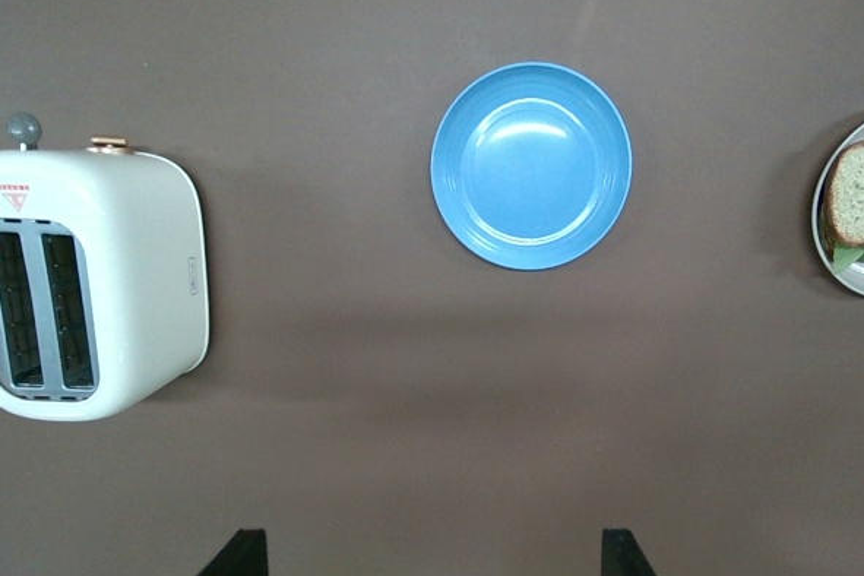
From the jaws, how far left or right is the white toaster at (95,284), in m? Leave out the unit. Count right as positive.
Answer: -0.290
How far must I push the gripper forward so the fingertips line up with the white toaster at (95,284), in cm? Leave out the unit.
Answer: 28.9
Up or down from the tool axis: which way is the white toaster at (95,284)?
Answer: up
